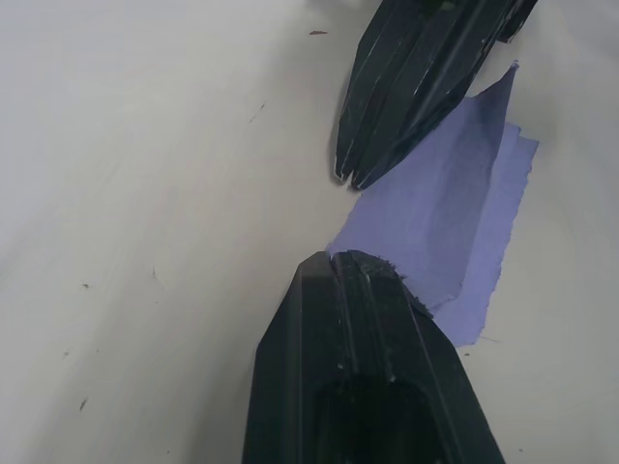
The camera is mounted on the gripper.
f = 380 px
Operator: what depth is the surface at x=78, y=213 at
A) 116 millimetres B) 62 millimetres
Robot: A) 116 millimetres
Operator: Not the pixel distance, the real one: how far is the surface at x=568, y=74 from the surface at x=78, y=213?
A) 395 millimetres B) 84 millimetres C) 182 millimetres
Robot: C) 182 millimetres
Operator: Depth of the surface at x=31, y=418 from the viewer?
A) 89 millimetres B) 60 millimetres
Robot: A) 89 millimetres
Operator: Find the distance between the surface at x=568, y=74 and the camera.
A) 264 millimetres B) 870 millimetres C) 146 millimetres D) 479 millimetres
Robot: C) 146 millimetres
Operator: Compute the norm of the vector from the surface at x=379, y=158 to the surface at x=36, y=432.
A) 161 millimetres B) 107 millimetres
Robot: B) 107 millimetres
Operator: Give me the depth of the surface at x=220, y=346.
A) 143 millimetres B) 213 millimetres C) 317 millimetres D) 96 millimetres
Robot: D) 96 millimetres
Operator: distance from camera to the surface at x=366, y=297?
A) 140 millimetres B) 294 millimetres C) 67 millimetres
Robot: C) 67 millimetres
